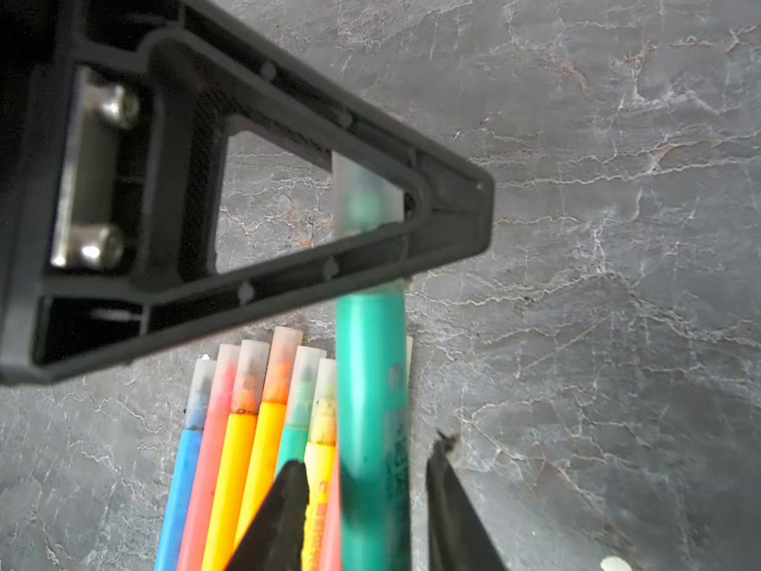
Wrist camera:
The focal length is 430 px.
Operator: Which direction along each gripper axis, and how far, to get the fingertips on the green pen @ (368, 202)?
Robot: 3 millimetres to the right, then 54 millimetres up, then 22 millimetres forward
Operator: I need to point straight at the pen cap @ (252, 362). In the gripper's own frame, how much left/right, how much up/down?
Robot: 56 millimetres to the left, then 69 millimetres down
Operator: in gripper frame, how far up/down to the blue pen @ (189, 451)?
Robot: 107 millimetres down
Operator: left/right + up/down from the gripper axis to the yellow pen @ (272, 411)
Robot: 41 millimetres to the left, then 76 millimetres down
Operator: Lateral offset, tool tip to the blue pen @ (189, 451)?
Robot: 89 millimetres to the left
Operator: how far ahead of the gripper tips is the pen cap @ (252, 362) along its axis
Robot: 116 millimetres
